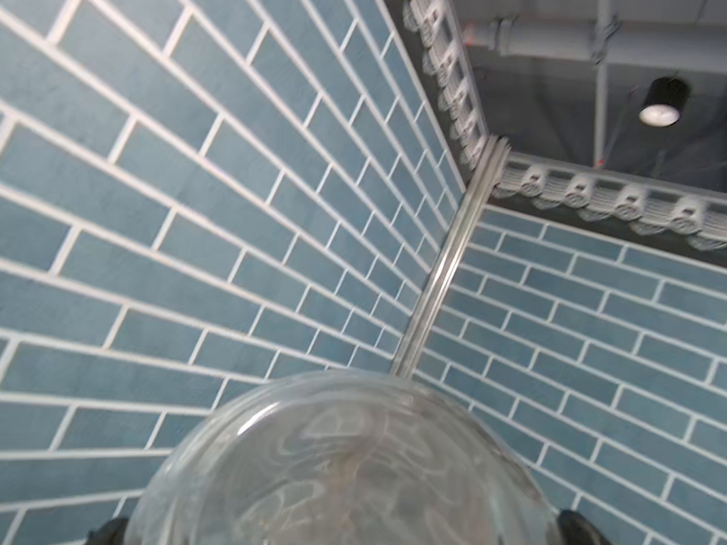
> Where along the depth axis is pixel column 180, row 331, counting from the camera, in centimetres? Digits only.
42.6
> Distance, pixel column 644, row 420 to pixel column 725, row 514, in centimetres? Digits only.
13.5
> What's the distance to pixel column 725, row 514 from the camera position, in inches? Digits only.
25.7
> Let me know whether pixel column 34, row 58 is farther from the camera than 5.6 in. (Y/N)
Y
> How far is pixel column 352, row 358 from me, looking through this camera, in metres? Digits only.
0.743
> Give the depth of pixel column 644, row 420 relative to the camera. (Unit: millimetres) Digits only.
718
